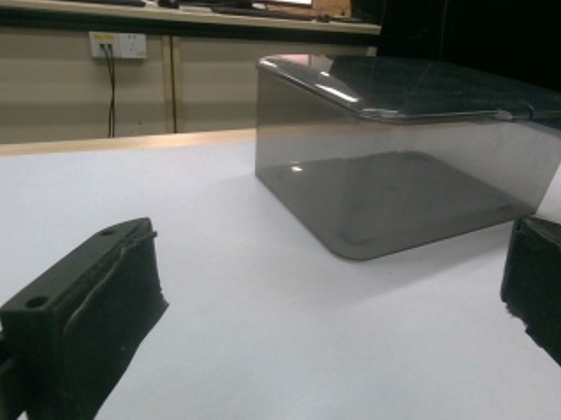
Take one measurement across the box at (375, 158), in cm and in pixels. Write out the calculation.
Actual size ≈ 25.3 cm
Opposite edges: (257, 154), (558, 165)
Apparent size = √((558 - 257)² + (165 - 154)²) = 301 px
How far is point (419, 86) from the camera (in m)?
0.271
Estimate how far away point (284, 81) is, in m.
0.280
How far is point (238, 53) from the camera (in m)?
1.498
